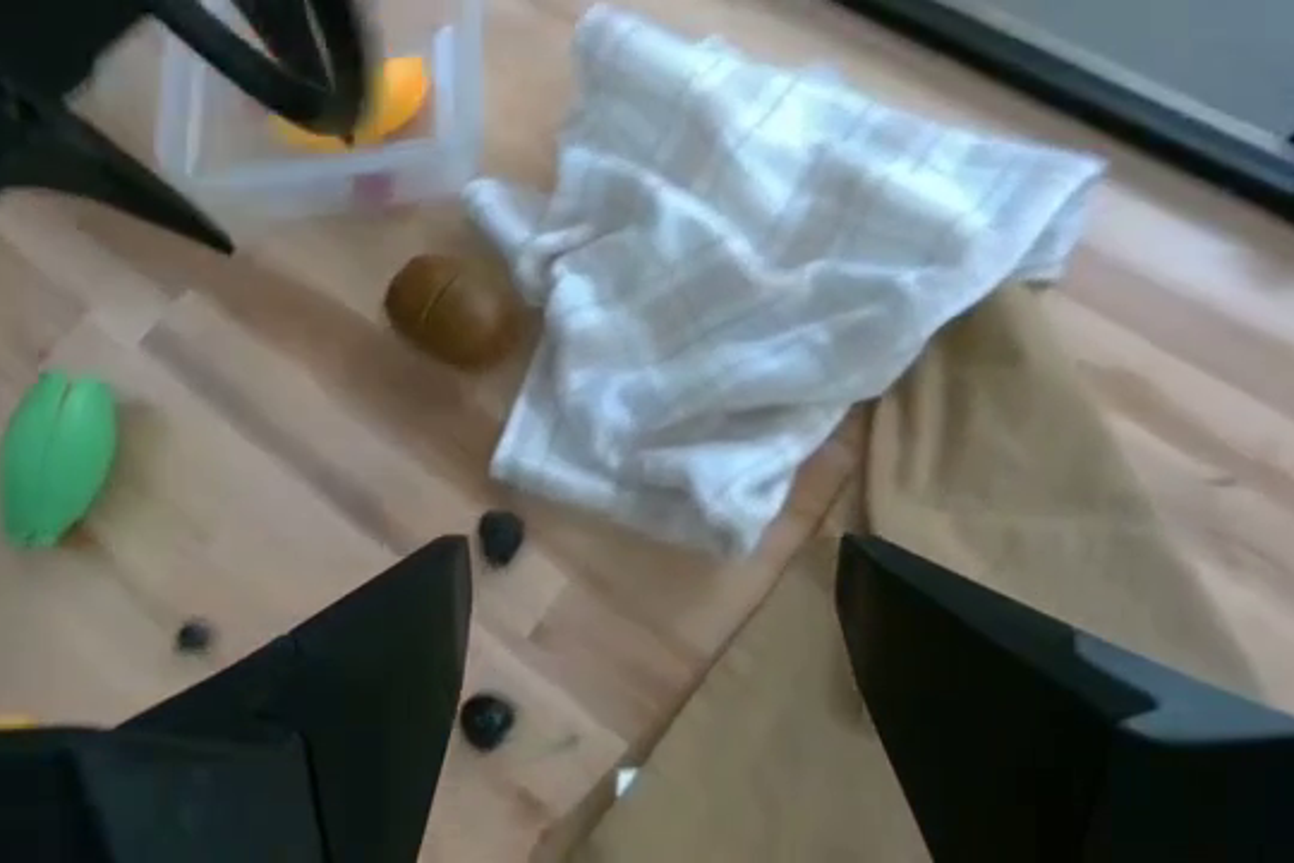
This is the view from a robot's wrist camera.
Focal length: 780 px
Physically, the brown kiwi-like ball is about 6.7 centimeters in length.
Taking depth into account, the white checked cloth at column 775, row 224 and the brown kiwi-like ball at column 456, row 310 are 16.0 centimeters apart.
In this image, the depth of the white checked cloth at column 775, row 224 is roughly 37.5 centimeters.
From the image, the width of the brown kiwi-like ball is estimated at 4.6 centimeters.
